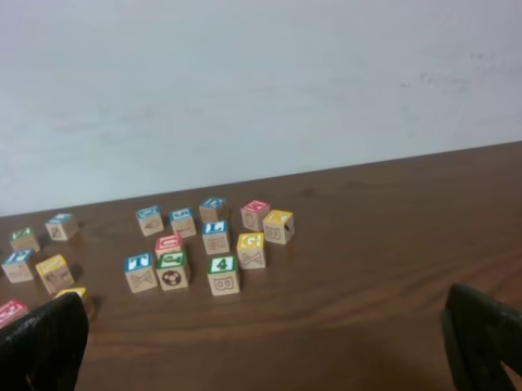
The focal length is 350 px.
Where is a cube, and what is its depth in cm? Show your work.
Location: (141, 277)
Opposite edges: (136, 255), (144, 289)
Apparent size = √((144 − 136)² + (289 − 255)²) = 35 px
Physical size ≈ 4.0 cm
Depth = focal length × physical size / apparent size = 350 × 4.0 / 35 = 40.0 cm
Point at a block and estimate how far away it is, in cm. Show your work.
Location: (223, 273)
Opposite edges: (220, 257), (225, 294)
Apparent size = √((225 − 220)² + (294 − 257)²) = 37 px
Physical size ≈ 3.9 cm
Depth = focal length × physical size / apparent size = 350 × 3.9 / 37 = 36.9 cm
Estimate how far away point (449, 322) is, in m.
0.093
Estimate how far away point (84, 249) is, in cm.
50.2
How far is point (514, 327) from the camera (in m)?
0.070
